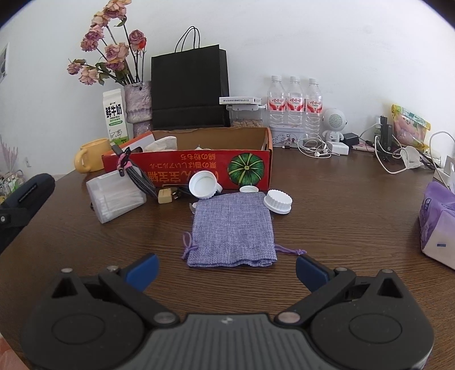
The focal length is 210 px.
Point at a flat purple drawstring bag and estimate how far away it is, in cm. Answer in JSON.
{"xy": [232, 229], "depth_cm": 25.6}
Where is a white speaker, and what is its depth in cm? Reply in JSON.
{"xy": [334, 123], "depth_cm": 59.7}
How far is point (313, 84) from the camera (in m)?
0.579
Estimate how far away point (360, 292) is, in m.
0.072
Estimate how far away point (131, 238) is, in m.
0.256
